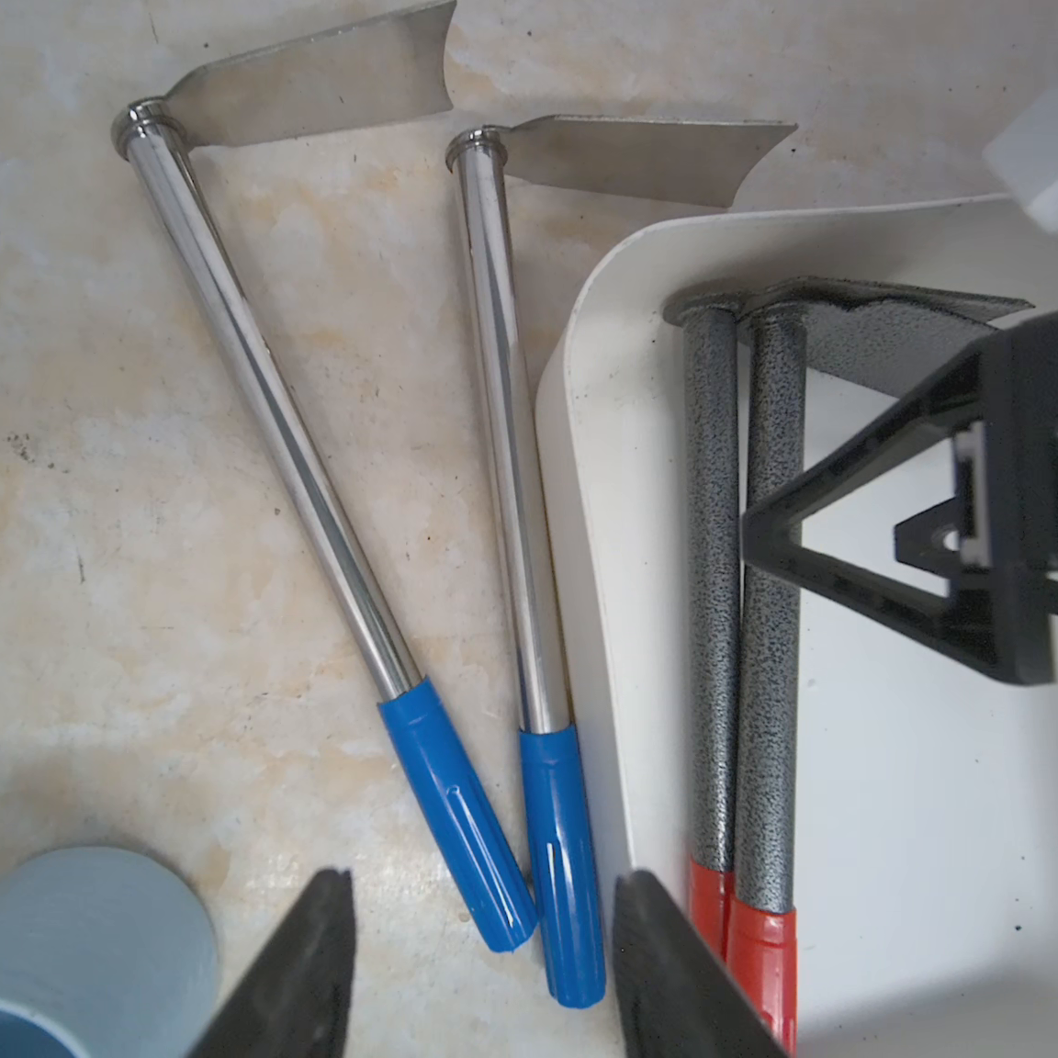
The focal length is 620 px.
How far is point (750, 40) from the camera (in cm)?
30.6
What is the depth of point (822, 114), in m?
0.311
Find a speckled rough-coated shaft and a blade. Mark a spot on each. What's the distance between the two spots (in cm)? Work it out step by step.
Speckled rough-coated shaft: pixel (712, 343), depth ≈ 25.5 cm
Blade: pixel (356, 76), depth ≈ 25.0 cm
Offset in the image plane ≈ 17.8 cm
Depth offset = 25.5 - 25.0 = 0.5 cm
Total distance = √(offset in the image plane² + depth offset²) = √(17.8² + 0.5²) = 17.8 cm
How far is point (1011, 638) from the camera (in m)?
0.117
